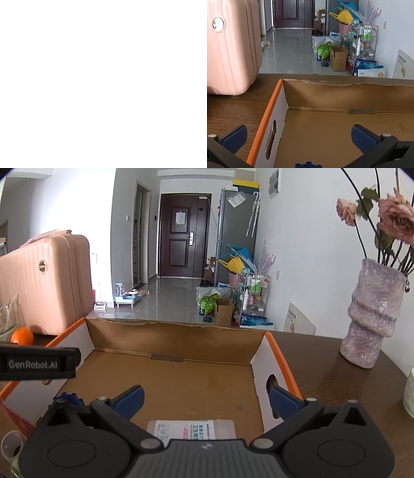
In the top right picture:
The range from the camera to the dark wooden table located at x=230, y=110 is 32 centimeters.
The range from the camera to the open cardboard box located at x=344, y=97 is 31 centimeters.
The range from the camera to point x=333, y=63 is 220 centimeters.
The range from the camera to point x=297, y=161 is 23 centimeters.
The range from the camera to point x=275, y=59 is 260 centimeters.
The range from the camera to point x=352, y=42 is 204 centimeters.
